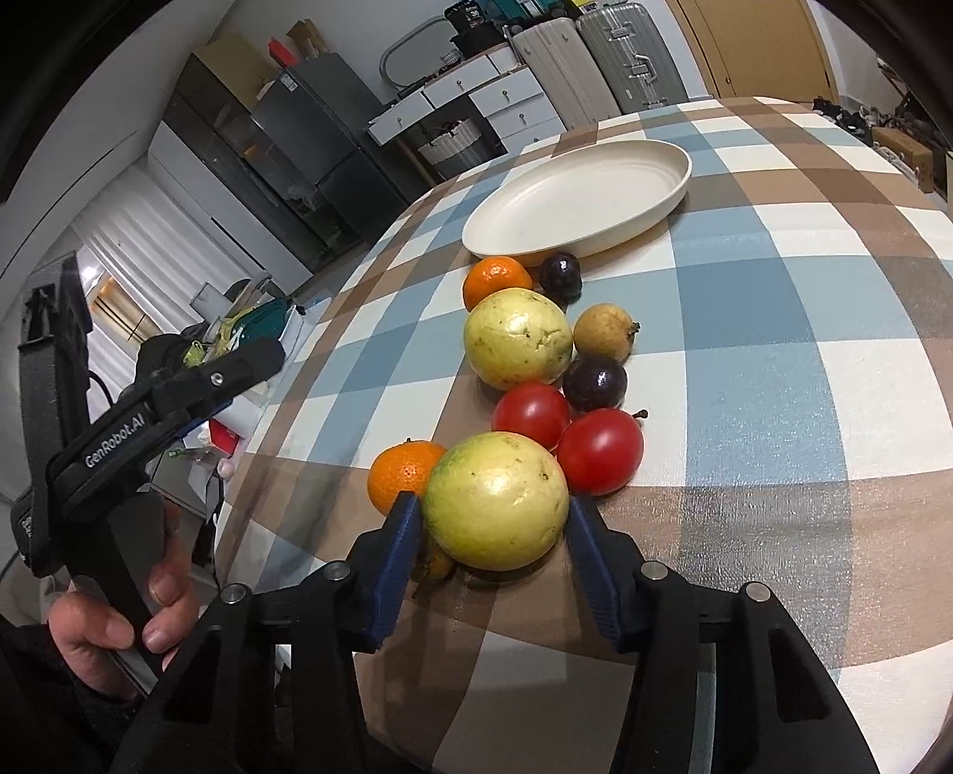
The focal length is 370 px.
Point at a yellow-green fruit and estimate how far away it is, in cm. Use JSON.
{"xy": [498, 493], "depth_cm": 10.4}
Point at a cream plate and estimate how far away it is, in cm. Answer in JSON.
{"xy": [584, 202], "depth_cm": 26.3}
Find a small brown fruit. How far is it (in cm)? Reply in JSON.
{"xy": [603, 331], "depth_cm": 14.7}
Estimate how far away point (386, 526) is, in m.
0.10
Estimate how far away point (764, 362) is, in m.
0.12
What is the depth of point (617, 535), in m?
0.09
